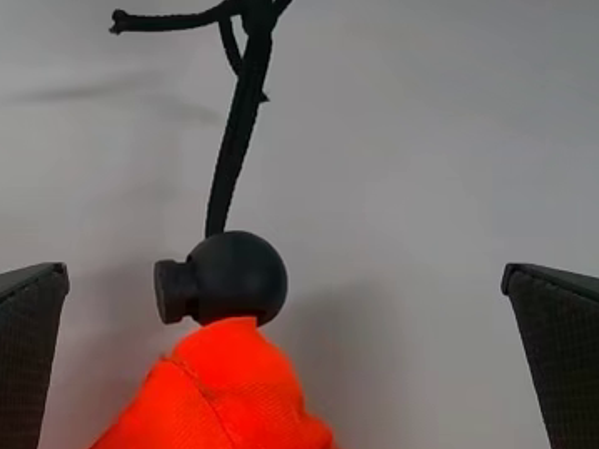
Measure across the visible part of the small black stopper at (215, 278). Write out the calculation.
Real size ≈ 2.0 cm
Endpoints: (156, 278), (286, 278)
Size in pixels = 286 - 156 = 130 px
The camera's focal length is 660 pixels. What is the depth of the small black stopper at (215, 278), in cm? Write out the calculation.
Distance from the camera = focal length × real size / size in pixels = 660 × 2.0 / 130 = 10.2 cm
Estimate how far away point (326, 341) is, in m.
0.115
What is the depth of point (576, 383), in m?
0.083
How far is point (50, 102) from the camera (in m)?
0.129
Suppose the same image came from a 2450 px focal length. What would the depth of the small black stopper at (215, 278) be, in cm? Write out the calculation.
Distance from the camera = focal length × real size / size in pixels = 2450 × 2.0 / 130 = 37.7 cm
